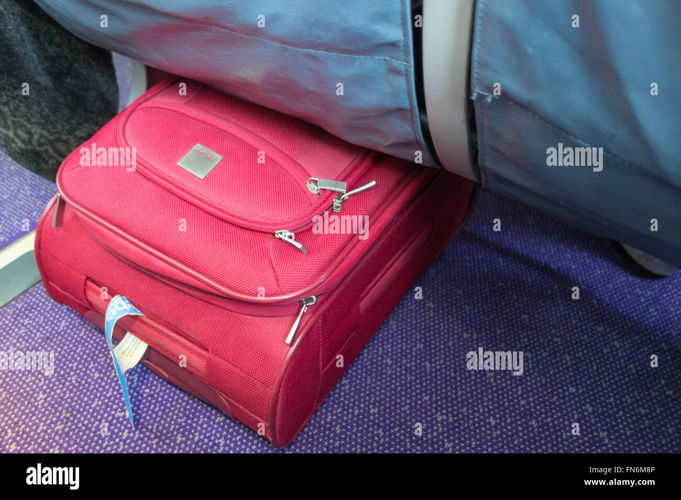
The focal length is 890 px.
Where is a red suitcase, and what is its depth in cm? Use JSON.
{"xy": [243, 247], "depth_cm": 88.4}
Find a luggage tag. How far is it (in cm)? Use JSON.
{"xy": [125, 345], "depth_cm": 98.5}
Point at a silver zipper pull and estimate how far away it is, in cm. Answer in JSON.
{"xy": [297, 319], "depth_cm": 88.5}
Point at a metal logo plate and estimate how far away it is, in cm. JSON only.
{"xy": [199, 160], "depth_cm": 92.4}
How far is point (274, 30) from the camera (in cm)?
83.0
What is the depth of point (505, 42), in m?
0.75
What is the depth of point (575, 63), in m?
0.73
